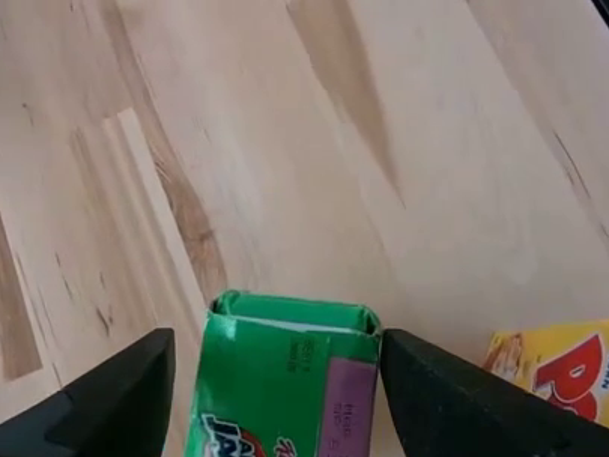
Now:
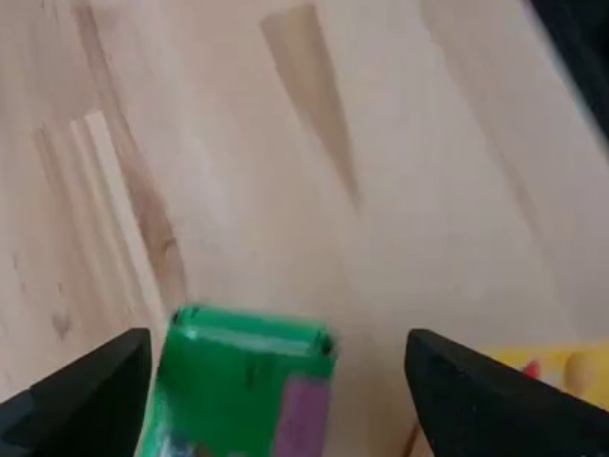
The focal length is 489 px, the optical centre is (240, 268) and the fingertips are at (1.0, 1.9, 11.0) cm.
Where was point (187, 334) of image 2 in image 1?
[227, 321]
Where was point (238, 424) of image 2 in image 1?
[284, 408]
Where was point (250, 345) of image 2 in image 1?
[292, 328]
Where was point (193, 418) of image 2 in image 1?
[239, 404]
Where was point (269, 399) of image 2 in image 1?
[314, 381]
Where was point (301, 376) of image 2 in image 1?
[344, 357]
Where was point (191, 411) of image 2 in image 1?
[237, 396]
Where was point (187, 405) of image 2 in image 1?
[232, 390]
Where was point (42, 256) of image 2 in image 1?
[83, 252]
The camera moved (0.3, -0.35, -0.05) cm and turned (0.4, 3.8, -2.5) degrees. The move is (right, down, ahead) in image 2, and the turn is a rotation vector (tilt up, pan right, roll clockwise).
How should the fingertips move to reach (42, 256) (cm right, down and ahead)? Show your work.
Match in image 1: (83, 252)
Lens distortion: small
Without the rotation = (83, 252) rotated by (-0.4, -3.8, 2.5) degrees = (47, 247)
Parallax in y = 247 - 256 = -9 px, too small to triangulate
Depth by eye ≈ 25.1 cm
Right of the camera = (x - centre x) × depth / focal length = (42 - 240) × 25.1 / 489 = -10.2 cm
Down from the camera = (y - centre y) × depth / focal length = (256 - 268) × 25.1 / 489 = -0.6 cm
Offset = (right, down, depth) - fingertips = (-10.2, -0.6, 25.1) - (1.0, 1.9, 11.0) = (-11.2, -2.5, 14.1) cm
Between the fingers? no
